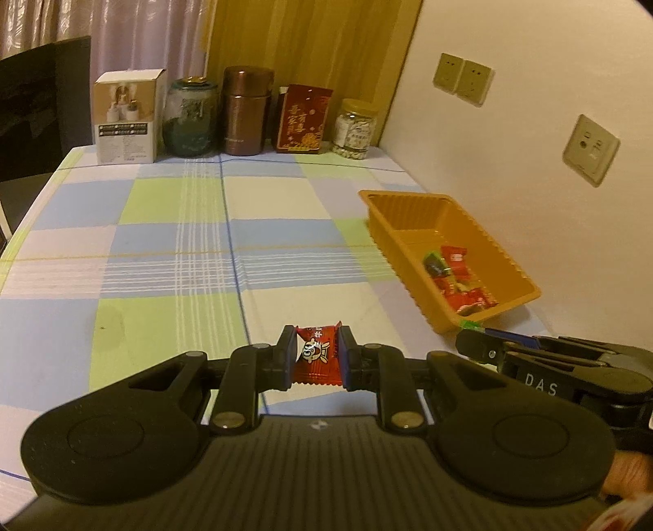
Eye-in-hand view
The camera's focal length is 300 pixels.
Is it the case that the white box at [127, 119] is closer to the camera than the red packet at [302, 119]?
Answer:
Yes.
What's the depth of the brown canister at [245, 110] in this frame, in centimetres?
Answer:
57cm.
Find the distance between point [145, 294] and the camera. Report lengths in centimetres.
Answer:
32cm.
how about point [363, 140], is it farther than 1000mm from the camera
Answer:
No.
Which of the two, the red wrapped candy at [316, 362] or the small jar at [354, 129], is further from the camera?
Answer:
The small jar.
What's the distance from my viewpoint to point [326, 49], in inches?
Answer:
24in.
